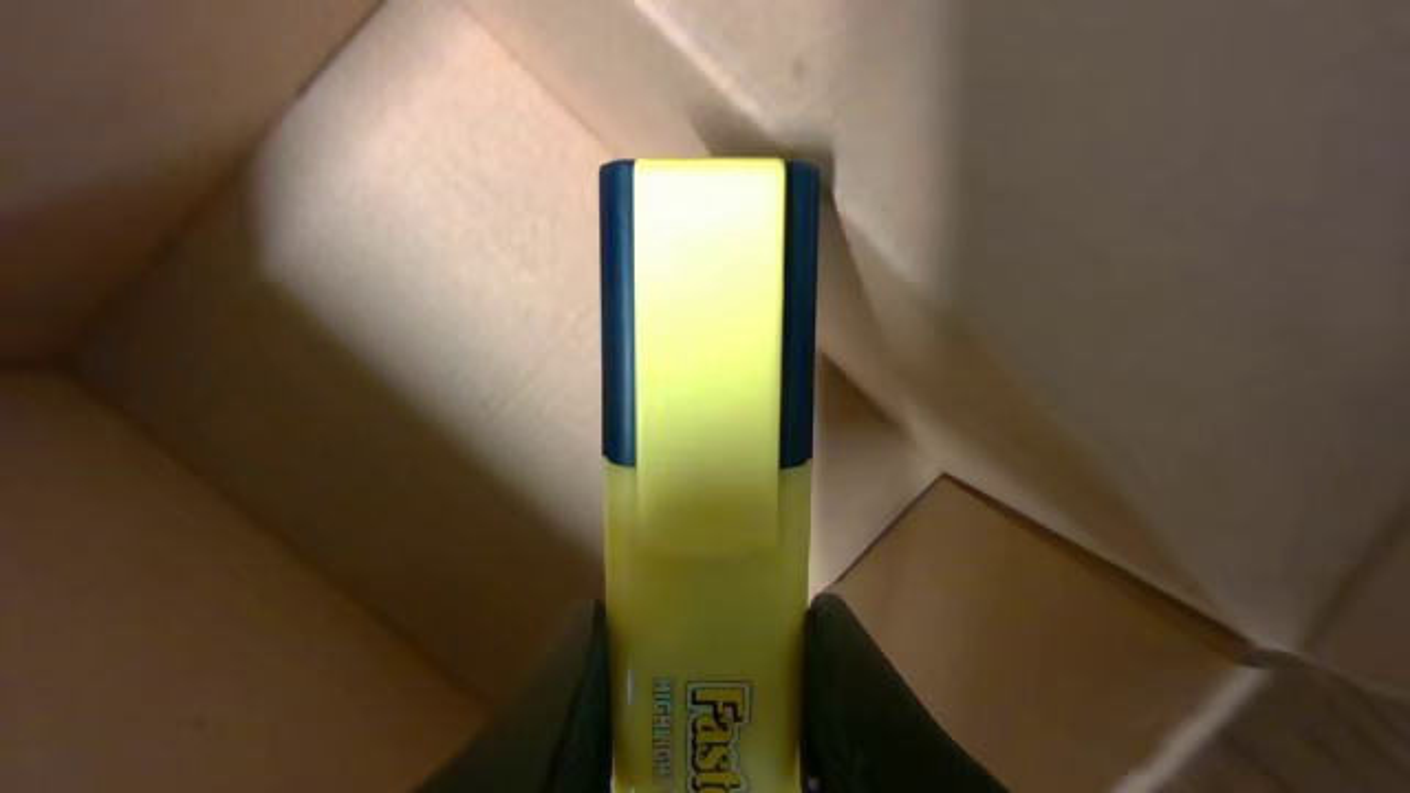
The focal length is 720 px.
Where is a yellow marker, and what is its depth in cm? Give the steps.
Location: (708, 219)
Edge pixels: (606, 475), (809, 475)
Apparent span = 809 − 606 = 203 px
Physical span ≈ 2.2 cm
Depth = focal length × physical span ÷ apparent span = 720 × 2.2 ÷ 203 = 7.8 cm
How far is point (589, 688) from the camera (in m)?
0.074
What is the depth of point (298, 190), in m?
0.168
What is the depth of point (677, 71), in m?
0.087
